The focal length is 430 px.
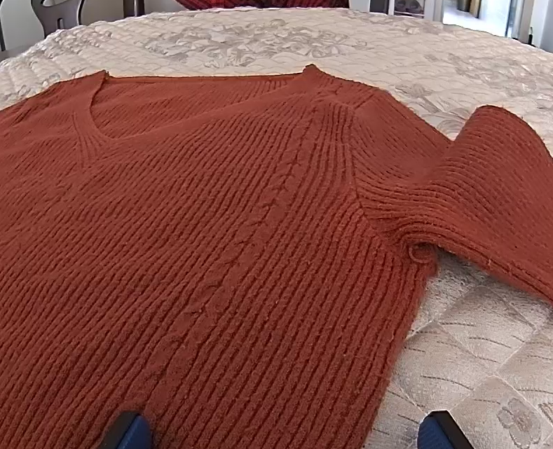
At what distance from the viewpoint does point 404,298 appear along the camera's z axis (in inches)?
5.54

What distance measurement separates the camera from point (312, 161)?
201mm

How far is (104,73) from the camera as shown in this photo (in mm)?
349

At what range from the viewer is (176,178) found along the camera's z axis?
7.80 inches

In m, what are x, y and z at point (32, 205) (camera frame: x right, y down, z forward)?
(-0.123, -0.015, 0.195)

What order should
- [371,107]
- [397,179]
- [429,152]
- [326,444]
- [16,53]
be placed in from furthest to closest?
[16,53], [371,107], [429,152], [397,179], [326,444]

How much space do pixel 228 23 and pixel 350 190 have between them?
0.425 metres

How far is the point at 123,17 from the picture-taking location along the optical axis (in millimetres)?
789

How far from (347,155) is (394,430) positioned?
130mm

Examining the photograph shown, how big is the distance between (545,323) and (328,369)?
0.089 metres

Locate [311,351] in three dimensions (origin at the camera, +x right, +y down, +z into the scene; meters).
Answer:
(0.011, 0.038, 0.125)

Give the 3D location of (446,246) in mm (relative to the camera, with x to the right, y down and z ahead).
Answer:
(58, 6, 140)

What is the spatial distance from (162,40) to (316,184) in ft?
1.251

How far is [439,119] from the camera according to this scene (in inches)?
10.68

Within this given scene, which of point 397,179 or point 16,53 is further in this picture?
point 16,53

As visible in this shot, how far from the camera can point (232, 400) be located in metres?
0.113

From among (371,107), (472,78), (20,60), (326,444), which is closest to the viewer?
(326,444)

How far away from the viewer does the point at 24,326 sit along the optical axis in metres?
0.135

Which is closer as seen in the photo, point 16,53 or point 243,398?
point 243,398

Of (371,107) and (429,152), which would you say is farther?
(371,107)

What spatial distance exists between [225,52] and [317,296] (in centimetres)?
33.1

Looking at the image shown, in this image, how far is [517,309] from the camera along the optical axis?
0.472 ft

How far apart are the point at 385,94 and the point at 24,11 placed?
0.941 metres
